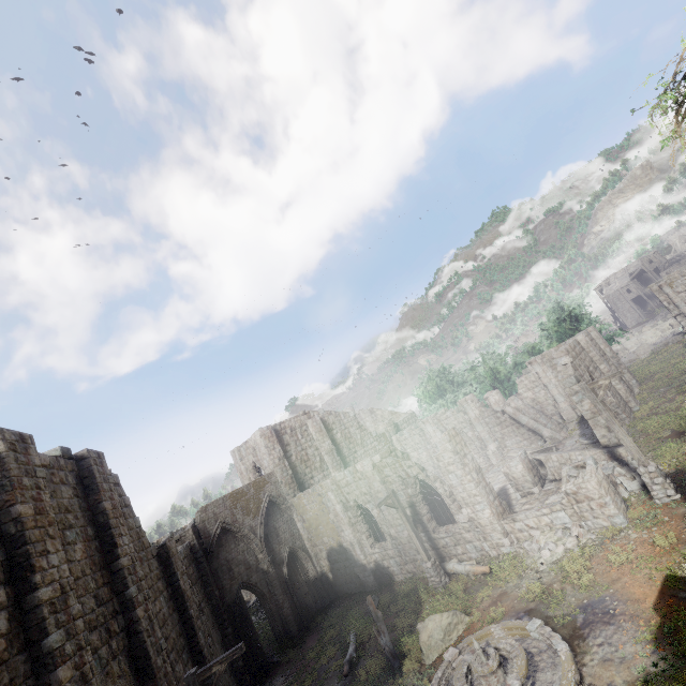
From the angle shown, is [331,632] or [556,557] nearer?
[556,557]

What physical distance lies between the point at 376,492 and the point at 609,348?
22.2 metres

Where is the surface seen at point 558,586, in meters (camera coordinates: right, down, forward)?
(7.20, 8.13, 11.43)

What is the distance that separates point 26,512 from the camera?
8.30 m

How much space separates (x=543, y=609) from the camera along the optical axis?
10.9 m

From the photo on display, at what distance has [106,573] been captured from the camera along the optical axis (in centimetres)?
1116

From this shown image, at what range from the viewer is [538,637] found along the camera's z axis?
31.6 ft

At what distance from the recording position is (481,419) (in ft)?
98.8

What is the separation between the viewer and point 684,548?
33.1ft

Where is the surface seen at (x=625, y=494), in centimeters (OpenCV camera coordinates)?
(1162, 624, 1411)

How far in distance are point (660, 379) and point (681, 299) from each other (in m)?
15.7

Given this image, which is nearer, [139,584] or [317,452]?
[139,584]

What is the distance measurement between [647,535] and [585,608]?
3580 mm

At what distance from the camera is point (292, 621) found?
71.9 feet

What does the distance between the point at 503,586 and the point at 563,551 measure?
2.65 meters

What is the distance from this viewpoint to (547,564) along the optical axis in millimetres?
12938

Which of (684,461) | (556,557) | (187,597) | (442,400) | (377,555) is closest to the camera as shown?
(556,557)

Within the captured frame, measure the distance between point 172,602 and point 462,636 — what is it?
12.0m

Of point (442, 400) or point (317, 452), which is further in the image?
point (442, 400)

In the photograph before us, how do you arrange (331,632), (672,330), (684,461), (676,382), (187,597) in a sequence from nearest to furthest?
(684,461)
(187,597)
(331,632)
(676,382)
(672,330)

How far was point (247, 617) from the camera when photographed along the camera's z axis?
20281mm

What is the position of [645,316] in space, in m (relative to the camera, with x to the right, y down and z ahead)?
(58.32, -5.06, 66.06)

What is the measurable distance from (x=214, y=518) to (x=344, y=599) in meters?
10.3
